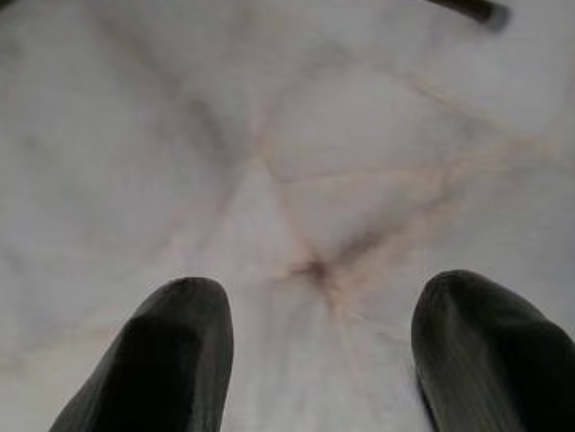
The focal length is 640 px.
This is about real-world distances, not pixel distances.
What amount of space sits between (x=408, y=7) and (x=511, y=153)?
0.187 m

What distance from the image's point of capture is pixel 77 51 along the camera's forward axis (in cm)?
81.8

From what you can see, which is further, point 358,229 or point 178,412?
point 358,229

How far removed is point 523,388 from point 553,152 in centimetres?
63.2

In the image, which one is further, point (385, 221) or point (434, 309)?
point (385, 221)

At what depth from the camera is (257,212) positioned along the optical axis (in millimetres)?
692

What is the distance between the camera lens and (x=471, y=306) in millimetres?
83

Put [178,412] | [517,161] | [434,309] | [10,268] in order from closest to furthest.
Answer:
1. [178,412]
2. [434,309]
3. [517,161]
4. [10,268]

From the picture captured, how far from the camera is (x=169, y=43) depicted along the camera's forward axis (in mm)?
779

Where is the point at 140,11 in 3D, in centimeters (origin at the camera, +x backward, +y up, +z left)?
(-80.3, 25.0, 18.1)

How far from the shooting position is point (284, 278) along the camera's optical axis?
676 millimetres

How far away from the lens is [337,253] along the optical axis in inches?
26.30

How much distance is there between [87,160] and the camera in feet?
2.588

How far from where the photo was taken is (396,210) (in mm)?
662

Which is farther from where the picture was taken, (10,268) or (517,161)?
(10,268)

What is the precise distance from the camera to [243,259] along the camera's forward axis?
2.258 ft

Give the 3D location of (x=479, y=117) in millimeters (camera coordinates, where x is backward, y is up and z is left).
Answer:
(-659, 99, -195)

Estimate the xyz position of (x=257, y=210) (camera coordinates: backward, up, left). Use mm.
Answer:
(-692, 5, 32)

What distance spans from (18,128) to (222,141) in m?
0.292

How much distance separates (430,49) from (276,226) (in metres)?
0.243

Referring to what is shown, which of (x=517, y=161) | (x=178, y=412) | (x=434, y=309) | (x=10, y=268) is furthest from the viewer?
(x=10, y=268)

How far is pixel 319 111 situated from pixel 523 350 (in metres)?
0.634

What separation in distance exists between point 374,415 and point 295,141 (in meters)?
0.298
